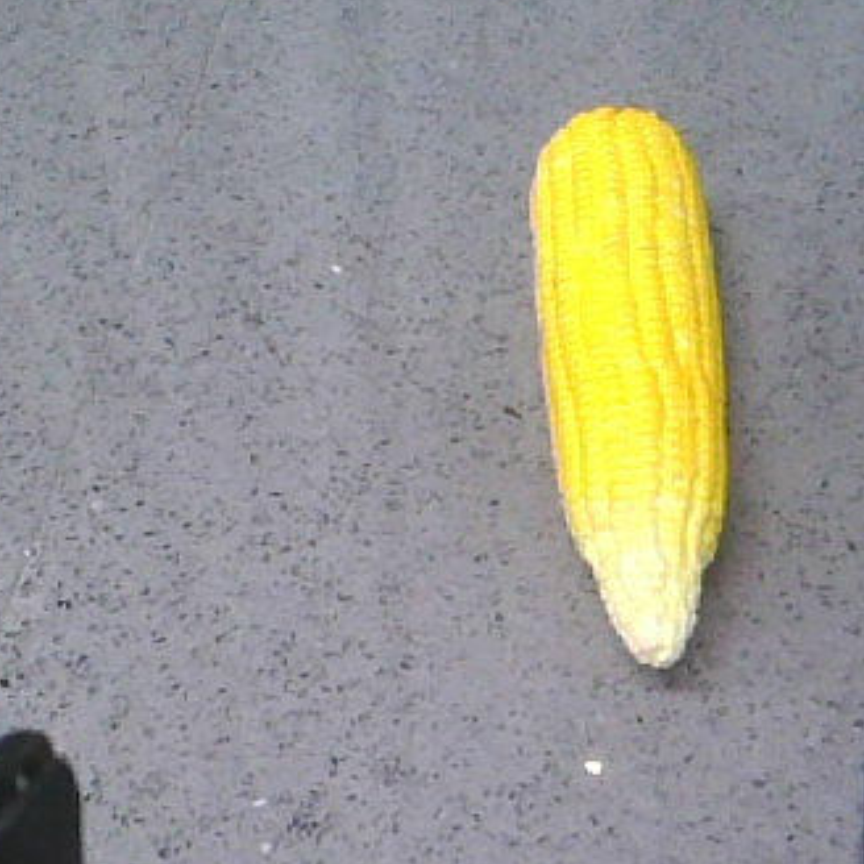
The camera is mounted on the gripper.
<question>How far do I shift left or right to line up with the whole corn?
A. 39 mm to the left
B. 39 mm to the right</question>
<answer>B.</answer>
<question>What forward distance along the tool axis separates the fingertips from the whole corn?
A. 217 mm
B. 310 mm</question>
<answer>A.</answer>
